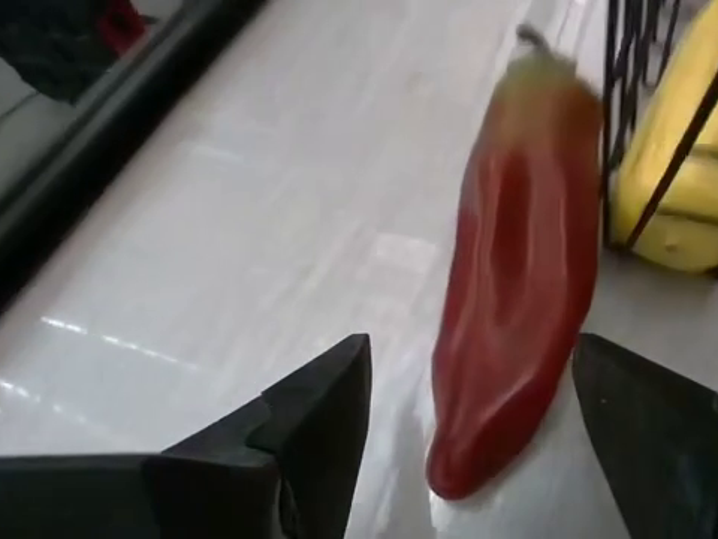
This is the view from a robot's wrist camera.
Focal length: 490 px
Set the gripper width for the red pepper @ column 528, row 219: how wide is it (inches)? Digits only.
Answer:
1.5
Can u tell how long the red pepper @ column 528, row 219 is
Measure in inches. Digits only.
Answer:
4.6
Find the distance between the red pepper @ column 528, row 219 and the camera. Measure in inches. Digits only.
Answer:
4.8
